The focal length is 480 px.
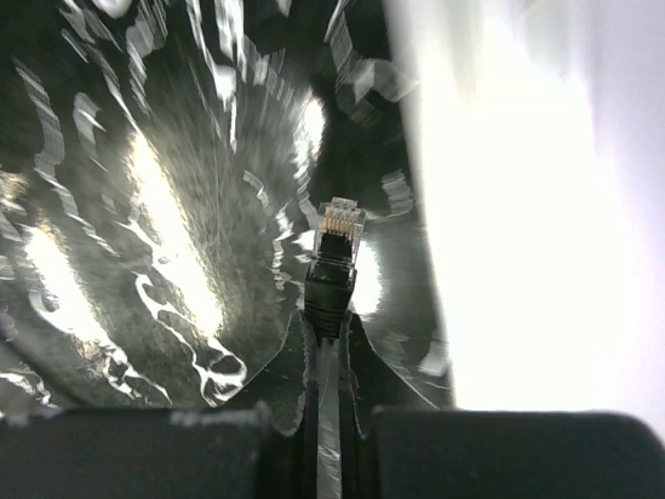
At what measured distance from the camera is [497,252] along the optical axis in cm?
19.7

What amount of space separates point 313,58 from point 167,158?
0.070m

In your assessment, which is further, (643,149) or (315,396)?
(643,149)

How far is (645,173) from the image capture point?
0.177 metres

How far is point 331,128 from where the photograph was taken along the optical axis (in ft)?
0.594

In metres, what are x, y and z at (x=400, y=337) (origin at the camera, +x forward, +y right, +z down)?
(0.218, 0.031, 0.041)

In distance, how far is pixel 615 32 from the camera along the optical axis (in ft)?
0.521

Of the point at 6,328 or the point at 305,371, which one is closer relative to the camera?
the point at 305,371

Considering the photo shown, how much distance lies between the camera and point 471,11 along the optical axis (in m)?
0.161

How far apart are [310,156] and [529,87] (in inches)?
3.29

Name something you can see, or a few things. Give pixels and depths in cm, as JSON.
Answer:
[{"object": "shiny black mat", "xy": [126, 207], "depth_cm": 20.2}, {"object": "connector", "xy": [337, 237], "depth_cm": 12.5}]

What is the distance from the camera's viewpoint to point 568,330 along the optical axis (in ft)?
0.693

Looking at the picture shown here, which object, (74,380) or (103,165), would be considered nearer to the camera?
(103,165)

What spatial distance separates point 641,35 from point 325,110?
0.361 feet

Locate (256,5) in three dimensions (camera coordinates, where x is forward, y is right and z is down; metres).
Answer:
(0.165, -0.026, -0.084)

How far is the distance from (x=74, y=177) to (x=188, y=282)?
0.211 feet

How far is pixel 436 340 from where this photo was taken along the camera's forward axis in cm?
21.8

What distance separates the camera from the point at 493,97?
172mm
